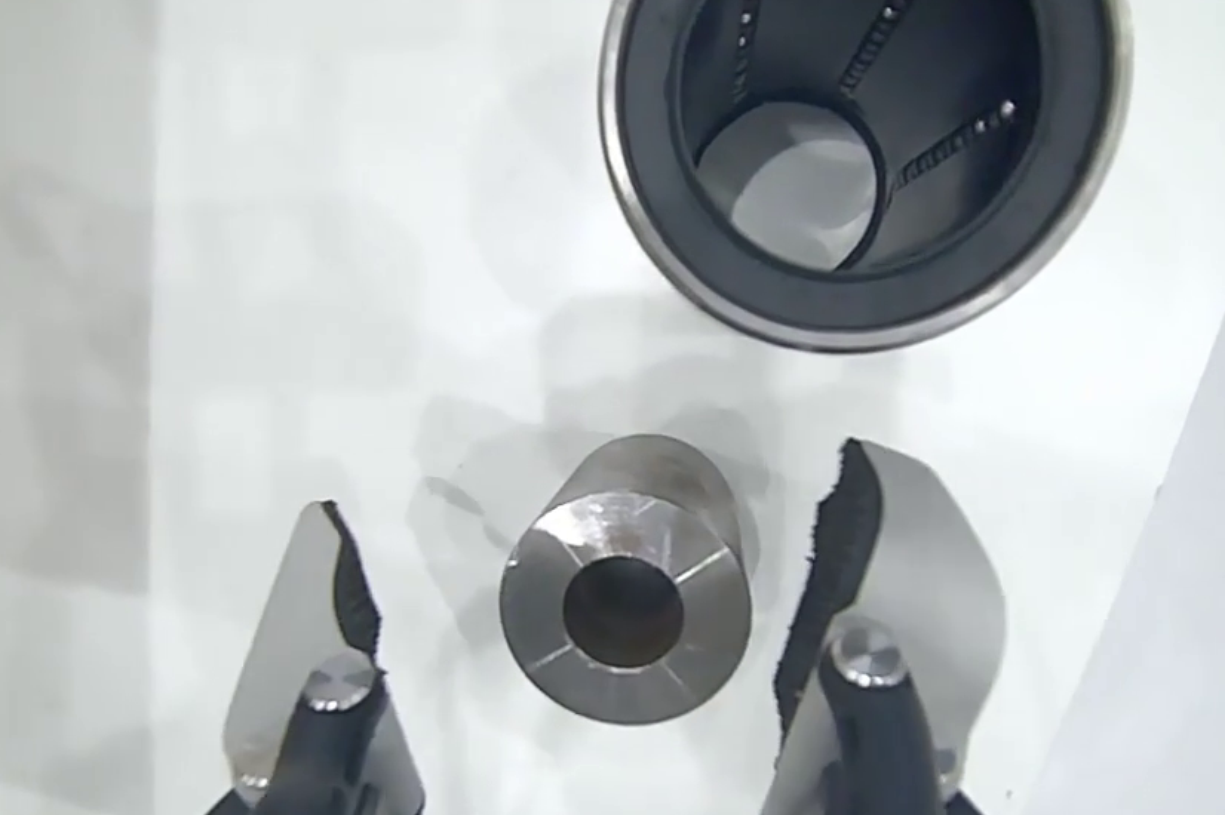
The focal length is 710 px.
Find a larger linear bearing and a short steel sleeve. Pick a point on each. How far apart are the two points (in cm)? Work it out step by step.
Larger linear bearing: pixel (872, 83), depth ≈ 10.1 cm
Short steel sleeve: pixel (622, 620), depth ≈ 10.6 cm
Gap in the image plane ≈ 8.8 cm
Depth gap = 10.6 − 10.1 = 0.5 cm
Straight-line distance = √(gap in the image plane² + depth gap²) = √(8.8² + 0.5²) = 8.8 cm
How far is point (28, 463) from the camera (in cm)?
17.0
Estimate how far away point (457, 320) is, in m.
0.144
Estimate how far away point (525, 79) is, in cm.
13.0
